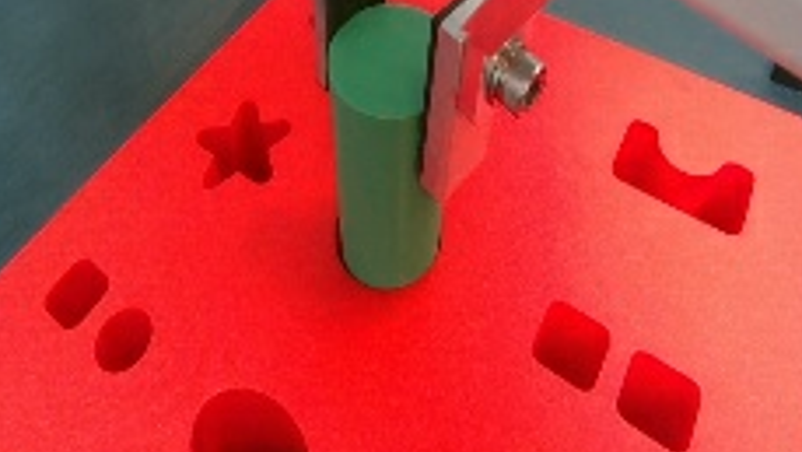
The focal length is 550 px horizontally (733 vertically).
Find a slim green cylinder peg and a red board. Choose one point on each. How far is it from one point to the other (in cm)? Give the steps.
Slim green cylinder peg: at (379, 61), depth ≈ 13.8 cm
Red board: at (583, 436), depth ≈ 14.5 cm
Offset across the image ≈ 9.1 cm
Depth offset = 14.5 - 13.8 = 0.7 cm
Straight-line distance = √(offset across the image² + depth offset²) = √(9.1² + 0.7²) = 9.1 cm
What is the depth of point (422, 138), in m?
0.14
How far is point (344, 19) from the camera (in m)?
0.14
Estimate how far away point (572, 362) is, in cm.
17.7
